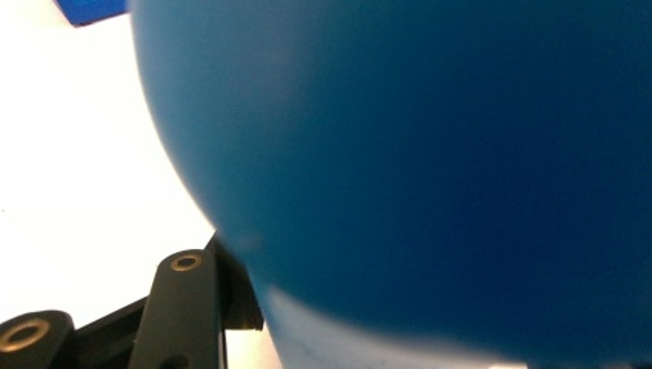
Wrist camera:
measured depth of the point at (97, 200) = 20.0 centimeters
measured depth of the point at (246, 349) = 15.4 centimeters
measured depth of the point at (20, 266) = 17.5 centimeters
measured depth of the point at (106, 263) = 17.7 centimeters
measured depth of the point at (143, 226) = 19.0 centimeters
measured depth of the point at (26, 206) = 19.6 centimeters
